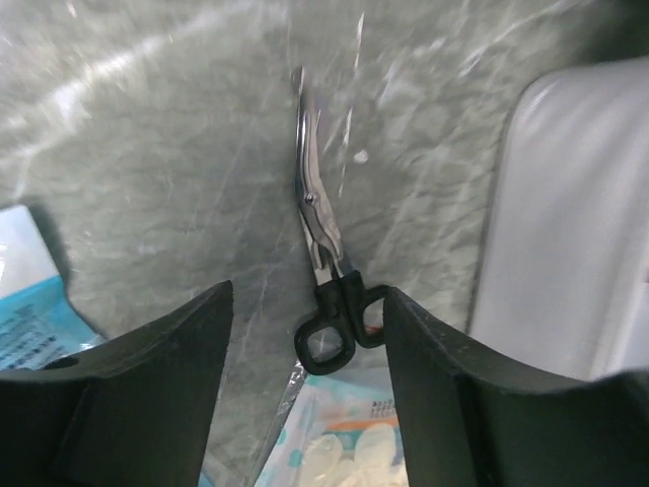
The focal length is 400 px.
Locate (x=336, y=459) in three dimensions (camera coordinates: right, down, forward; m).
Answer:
(0.007, 0.120, 0.222)

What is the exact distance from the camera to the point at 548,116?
0.628ft

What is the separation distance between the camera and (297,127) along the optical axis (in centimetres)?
17.6

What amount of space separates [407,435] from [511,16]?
20.6 cm

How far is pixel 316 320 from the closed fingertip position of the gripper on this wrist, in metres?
0.054

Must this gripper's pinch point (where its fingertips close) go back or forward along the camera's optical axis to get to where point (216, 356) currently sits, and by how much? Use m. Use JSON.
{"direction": "back", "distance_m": 0.021}

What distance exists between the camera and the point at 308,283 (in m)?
0.198

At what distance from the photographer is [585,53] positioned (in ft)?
0.732

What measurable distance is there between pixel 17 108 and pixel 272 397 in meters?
0.166

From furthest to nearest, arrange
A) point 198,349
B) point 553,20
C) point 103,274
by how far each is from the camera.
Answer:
point 553,20 > point 103,274 > point 198,349

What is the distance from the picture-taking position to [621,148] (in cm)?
15.8

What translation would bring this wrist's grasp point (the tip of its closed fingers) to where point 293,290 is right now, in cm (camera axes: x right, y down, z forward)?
(-0.9, 0.4, 4.6)

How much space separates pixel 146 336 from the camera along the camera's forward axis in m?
0.092

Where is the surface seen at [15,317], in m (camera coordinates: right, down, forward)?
(-0.112, 0.026, 0.143)

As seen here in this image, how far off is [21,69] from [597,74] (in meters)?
0.236

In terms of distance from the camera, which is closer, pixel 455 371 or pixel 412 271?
pixel 455 371

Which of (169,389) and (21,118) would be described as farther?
(21,118)

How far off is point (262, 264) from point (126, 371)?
0.117 metres

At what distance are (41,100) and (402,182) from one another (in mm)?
155

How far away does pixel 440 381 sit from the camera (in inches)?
3.06

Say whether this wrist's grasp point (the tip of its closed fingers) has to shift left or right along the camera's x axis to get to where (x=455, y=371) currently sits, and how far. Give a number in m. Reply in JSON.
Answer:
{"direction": "right", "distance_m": 0.030}

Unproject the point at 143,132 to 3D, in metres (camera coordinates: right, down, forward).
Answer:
(-0.070, -0.045, 0.155)

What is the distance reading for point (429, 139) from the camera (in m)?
0.201

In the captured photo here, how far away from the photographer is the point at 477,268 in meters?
0.235

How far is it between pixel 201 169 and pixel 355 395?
0.470ft

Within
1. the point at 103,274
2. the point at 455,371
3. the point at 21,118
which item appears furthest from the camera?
the point at 103,274

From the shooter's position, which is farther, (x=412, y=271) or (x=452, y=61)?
(x=412, y=271)
